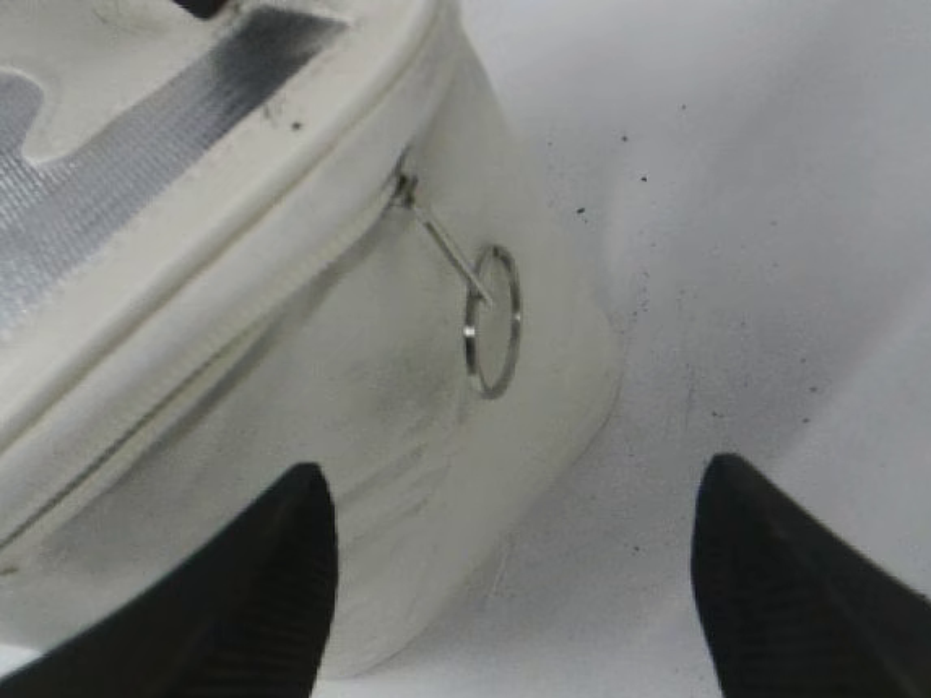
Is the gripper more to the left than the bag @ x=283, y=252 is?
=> No.
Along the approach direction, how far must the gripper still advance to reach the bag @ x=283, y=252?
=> 0.5 in.
